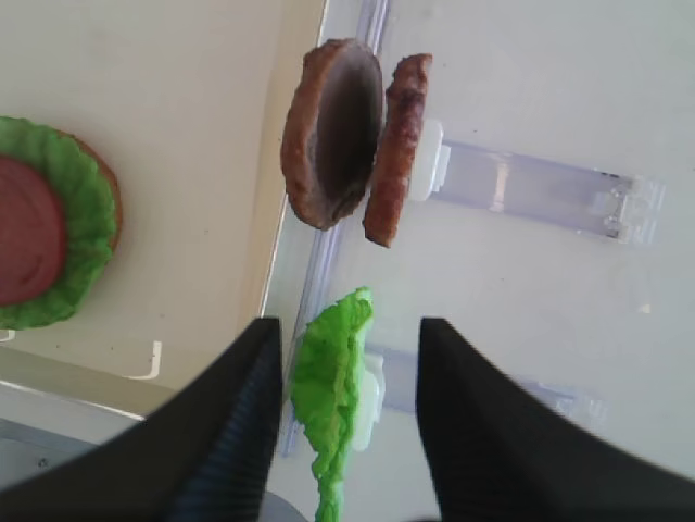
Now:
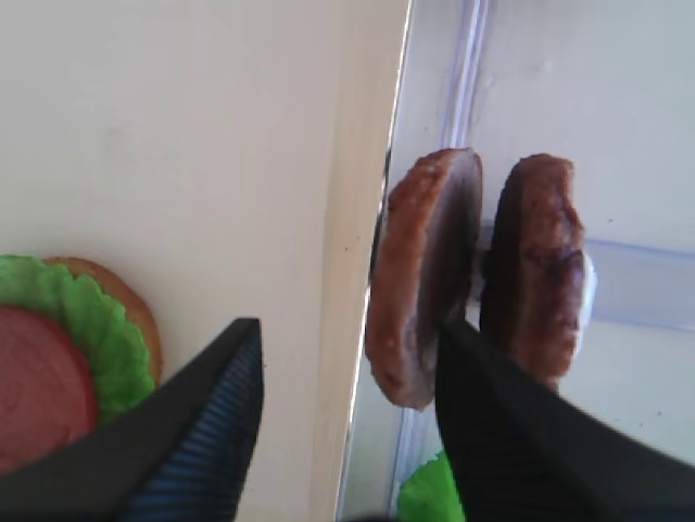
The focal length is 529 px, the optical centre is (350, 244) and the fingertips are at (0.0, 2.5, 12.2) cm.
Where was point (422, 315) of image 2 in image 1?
[323, 146]
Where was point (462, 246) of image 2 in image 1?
[361, 126]
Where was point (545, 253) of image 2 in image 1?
[400, 92]
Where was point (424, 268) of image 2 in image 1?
[323, 103]
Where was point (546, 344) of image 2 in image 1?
[397, 151]
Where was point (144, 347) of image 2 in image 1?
[111, 198]
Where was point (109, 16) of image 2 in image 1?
out of view
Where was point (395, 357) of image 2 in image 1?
[301, 164]
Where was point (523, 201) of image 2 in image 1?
[395, 72]
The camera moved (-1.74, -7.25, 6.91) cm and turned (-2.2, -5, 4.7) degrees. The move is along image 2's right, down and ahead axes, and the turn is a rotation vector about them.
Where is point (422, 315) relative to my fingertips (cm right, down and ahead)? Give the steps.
Match in image 1: (323, 146)
Lens distortion: small
Without the rotation = (323, 146) rotated by (2.2, 5, -4.7) degrees = (360, 126)
Disparity in y = 126 - 315 = -189 px
Pixels from centre = 126 - 244 = -118 px
Depth = (focal length * move down - pixels from centre * move ahead) / disparity = (529 * (-7.25) - (-118) * 6.91) / (-189) = (-3835.25 - (-815.38)) / (-189) = -3019.87 / (-189) = 16.0 cm
Right of the camera = (x - centre x) * depth / focal length = (422 - 350) * 16.0 / 529 = 2.2 cm
Down from the camera = (y - centre y) * depth / focal length = (315 - 244) * 16.0 / 529 = 2.1 cm
From the fingertips = (right, down, depth) - fingertips = (2.2, 2.1, 16.0) - (0.0, 2.5, 12.2) = (2.2, -0.4, 3.8) cm
Between the fingers? no
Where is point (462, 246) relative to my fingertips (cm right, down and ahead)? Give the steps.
Match in image 1: (361, 126)
Lens distortion: small
Without the rotation = (361, 126) rotated by (2.2, 5, -4.7) degrees = (397, 101)
Disparity in y = 101 - 246 = -145 px
Pixels from centre = 101 - 244 = -143 px
Depth = (focal length * move down - pixels from centre * move ahead) / disparity = (529 * (-7.25) - (-143) * 6.91) / (-145) = (-3835.25 - (-988.13)) / (-145) = -2847.12 / (-145) = 19.6 cm
Right of the camera = (x - centre x) * depth / focal length = (462 - 350) * 19.6 / 529 = 4.1 cm
Down from the camera = (y - centre y) * depth / focal length = (246 - 244) * 19.6 / 529 = 0.1 cm
From the fingertips = (right, down, depth) - fingertips = (4.1, 0.1, 19.6) - (0.0, 2.5, 12.2) = (4.1, -2.4, 7.4) cm
Between the fingers? no
